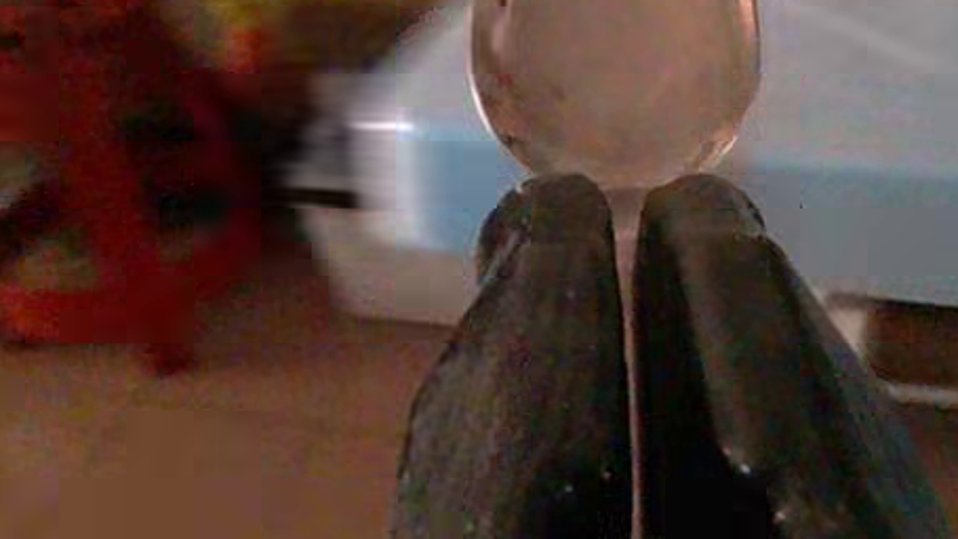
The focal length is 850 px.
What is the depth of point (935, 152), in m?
0.18
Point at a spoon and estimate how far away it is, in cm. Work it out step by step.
Pixel: (617, 22)
Endpoints: (472, 81), (716, 159)
Apparent span = sqrt((716 - 472)^2 + (159 - 81)^2) = 256 px
Actual span ≈ 4.0 cm
Depth = focal length * actual span / apparent span = 850 * 4.0 / 256 = 13.3 cm
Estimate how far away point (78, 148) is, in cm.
103.0
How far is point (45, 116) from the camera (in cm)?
100.8
